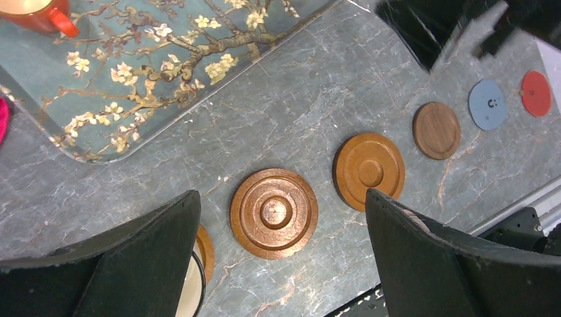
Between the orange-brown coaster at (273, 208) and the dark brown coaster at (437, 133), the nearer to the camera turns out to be the orange-brown coaster.
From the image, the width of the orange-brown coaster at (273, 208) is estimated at 10.8 cm.
